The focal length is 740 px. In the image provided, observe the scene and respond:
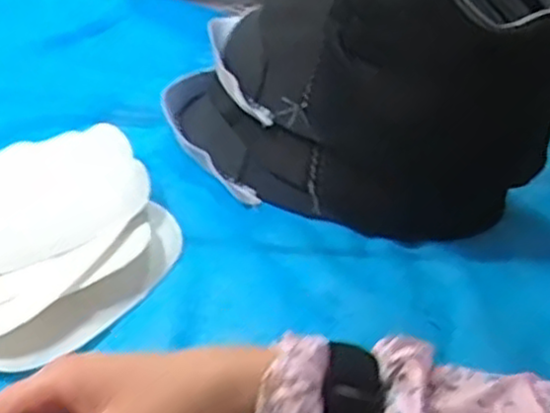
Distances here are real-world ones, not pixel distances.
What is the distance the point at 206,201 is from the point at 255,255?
6.2 cm

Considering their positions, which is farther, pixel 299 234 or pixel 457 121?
pixel 299 234

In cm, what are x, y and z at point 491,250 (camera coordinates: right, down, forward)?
(14.6, 3.0, 50.4)

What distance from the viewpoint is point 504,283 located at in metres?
0.481

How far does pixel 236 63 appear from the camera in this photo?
56.2 cm

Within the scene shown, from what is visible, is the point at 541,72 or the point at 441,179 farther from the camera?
the point at 441,179

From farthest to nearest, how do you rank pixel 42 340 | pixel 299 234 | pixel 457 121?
pixel 299 234, pixel 457 121, pixel 42 340

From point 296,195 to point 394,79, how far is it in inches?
4.39

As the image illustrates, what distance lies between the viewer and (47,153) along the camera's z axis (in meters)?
0.545

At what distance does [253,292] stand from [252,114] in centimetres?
13.8

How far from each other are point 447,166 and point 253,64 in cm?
15.9

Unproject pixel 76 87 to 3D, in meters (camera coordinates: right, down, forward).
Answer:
(-0.172, -0.103, 0.647)

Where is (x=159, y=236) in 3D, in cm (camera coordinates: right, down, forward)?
(-7.8, 2.0, 49.7)

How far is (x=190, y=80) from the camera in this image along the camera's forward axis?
23.75 inches

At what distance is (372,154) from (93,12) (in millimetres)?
389

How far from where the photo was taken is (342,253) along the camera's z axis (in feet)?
1.641

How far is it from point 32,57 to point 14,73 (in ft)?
0.099

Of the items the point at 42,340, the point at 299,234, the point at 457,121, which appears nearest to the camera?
the point at 42,340

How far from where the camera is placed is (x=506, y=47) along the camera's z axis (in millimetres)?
407

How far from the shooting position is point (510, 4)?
487 millimetres

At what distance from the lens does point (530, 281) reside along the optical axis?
0.485 meters

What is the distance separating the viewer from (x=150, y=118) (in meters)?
0.607
